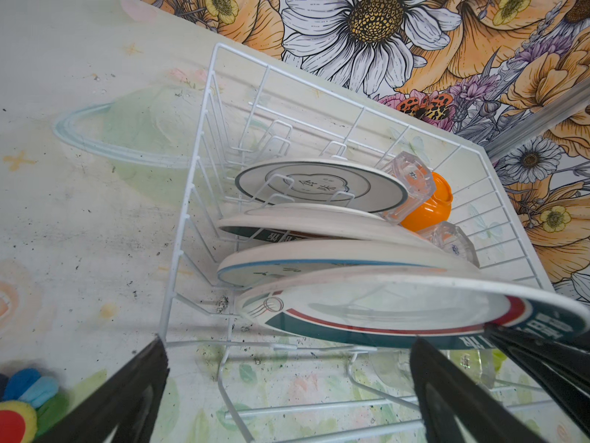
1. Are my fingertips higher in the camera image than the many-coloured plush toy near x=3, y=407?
Yes.
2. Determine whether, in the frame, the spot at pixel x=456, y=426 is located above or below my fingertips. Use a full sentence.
The spot at pixel x=456, y=426 appears below the fingertips in the frame.
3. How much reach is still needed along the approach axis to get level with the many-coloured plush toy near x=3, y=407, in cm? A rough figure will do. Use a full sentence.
The remaining forward travel before the fingers are even with the many-coloured plush toy near x=3, y=407 is 4 centimeters.
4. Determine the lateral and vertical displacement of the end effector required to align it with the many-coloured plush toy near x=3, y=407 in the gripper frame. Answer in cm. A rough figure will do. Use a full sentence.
The in-plane displacement from the gripper axis to the many-coloured plush toy near x=3, y=407 amounts to 19 centimeters to the left and 10 centimeters down.
